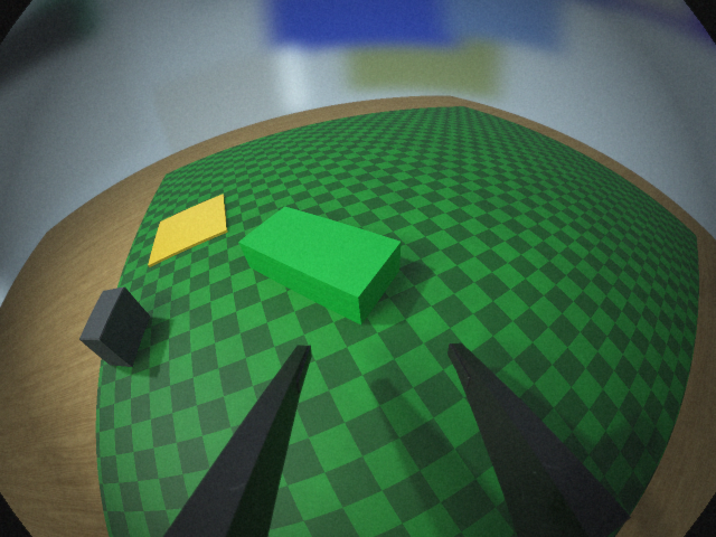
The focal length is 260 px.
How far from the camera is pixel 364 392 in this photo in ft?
0.444

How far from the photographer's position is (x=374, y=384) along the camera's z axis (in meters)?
0.138

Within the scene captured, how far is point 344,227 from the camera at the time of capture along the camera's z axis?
0.196 meters

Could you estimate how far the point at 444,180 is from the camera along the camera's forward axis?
30.5cm

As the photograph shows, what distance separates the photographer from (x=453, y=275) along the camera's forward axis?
192mm

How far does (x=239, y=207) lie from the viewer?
0.296 meters

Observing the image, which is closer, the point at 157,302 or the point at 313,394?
the point at 313,394

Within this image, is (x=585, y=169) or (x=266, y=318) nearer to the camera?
(x=266, y=318)

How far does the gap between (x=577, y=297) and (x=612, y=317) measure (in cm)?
4.0

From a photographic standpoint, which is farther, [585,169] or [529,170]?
[585,169]

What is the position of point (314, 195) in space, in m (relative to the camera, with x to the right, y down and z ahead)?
(-0.051, -0.086, 0.297)

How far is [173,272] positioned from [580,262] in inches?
15.78

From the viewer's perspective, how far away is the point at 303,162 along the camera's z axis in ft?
1.245

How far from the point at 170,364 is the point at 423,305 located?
18.9 centimetres

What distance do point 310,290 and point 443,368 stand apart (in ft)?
0.327

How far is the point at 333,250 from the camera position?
7.03 inches

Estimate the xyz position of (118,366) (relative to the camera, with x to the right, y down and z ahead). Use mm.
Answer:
(-201, 82, 143)
